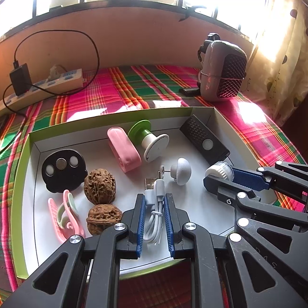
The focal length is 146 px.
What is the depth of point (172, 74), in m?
0.347
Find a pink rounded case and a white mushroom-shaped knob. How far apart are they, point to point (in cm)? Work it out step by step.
Pink rounded case: at (123, 149), depth ≈ 13.4 cm
White mushroom-shaped knob: at (181, 172), depth ≈ 12.8 cm
Offset across the image ≈ 5.6 cm
Depth offset = 13.4 - 12.8 = 0.6 cm
Total distance = √(offset across the image² + depth offset²) = √(5.6² + 0.6²) = 5.6 cm
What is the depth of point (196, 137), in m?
0.163
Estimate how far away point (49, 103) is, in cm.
21.6
